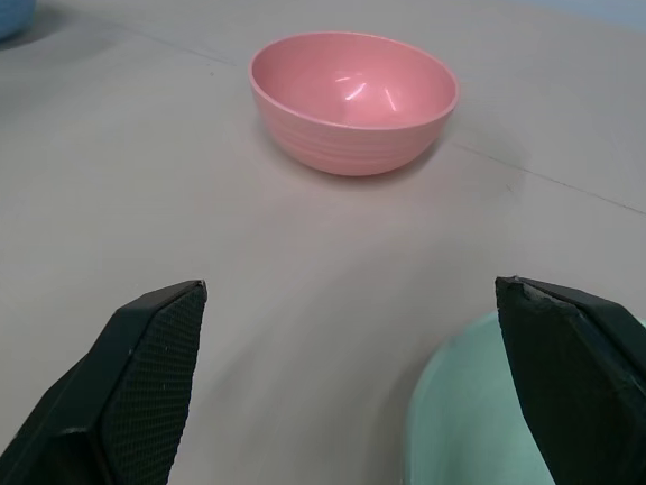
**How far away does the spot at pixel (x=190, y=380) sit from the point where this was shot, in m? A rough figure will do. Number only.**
0.09

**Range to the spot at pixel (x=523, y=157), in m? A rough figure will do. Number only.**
0.34

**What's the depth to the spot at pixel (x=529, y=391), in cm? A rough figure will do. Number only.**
9

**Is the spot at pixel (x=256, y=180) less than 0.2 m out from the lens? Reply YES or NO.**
NO

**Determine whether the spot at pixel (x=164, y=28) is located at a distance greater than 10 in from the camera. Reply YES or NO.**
YES

